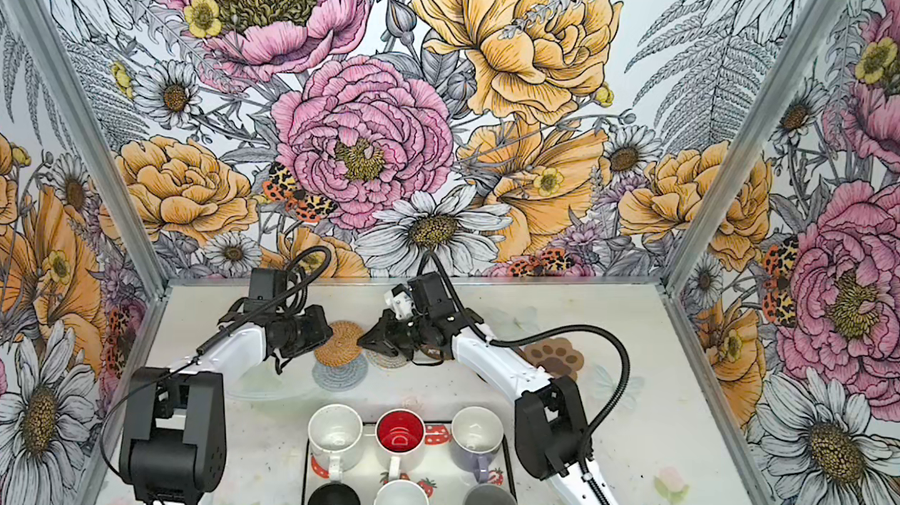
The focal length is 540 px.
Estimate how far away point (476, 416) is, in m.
0.918
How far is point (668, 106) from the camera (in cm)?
98.1
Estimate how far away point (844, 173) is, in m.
0.820
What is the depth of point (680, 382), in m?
1.089
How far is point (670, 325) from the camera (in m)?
1.185
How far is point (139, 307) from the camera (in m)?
1.225
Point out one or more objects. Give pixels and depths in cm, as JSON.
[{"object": "lavender mug", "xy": [476, 435], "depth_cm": 96.9}, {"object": "red inside white mug", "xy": [400, 433], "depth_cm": 96.5}]
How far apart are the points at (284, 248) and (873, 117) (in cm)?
104.0
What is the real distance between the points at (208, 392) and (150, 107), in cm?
66.7
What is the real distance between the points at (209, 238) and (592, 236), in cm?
85.3
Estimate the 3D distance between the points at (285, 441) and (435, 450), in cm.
27.1
